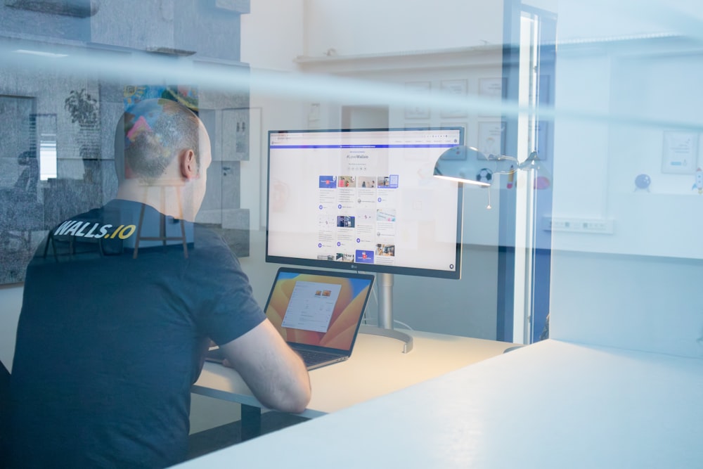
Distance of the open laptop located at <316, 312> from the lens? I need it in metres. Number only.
2.82
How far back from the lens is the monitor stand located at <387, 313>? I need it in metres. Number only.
2.91
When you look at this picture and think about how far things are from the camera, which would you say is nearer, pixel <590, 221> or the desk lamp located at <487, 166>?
pixel <590, 221>
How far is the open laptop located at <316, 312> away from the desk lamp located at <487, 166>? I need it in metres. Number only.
0.63
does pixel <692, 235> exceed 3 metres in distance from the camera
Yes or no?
No
